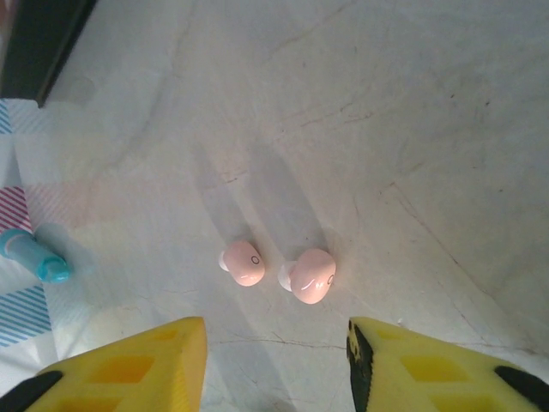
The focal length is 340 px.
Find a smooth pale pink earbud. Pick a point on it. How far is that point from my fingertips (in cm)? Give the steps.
Where the fingertips would meet: pixel (275, 334), depth ~ 9.3 cm
Smooth pale pink earbud: pixel (241, 259), depth ~ 15.1 cm
Forward = object depth - fingertip depth = 15.1 - 9.3 = 5.8 cm
Right of the fingertips ~ -1.4 cm
Down from the fingertips ~ -1.2 cm
Distance = sqrt(forward**2 + right**2 + down**2) = sqrt(5.8**2 + (-1.4)**2 + (-1.2)**2) = 6.1 cm
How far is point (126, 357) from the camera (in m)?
0.070
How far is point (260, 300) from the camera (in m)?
0.165
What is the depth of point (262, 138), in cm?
14.6
